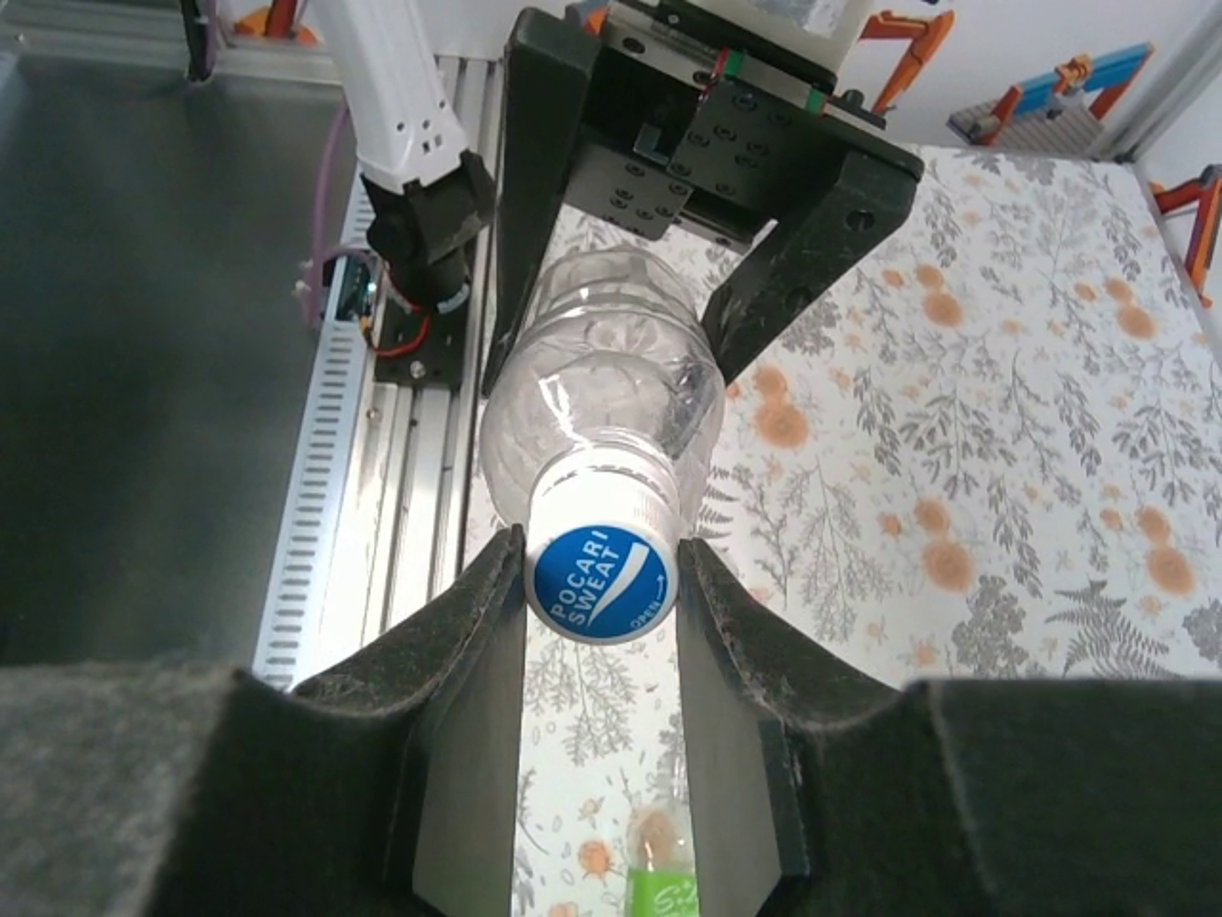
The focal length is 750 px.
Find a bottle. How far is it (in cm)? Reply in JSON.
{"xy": [600, 428], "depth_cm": 17.0}
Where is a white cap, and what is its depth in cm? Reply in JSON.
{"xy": [604, 526], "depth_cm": 13.5}
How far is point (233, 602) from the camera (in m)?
0.522
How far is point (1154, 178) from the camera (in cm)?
86.5
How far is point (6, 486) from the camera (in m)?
0.540
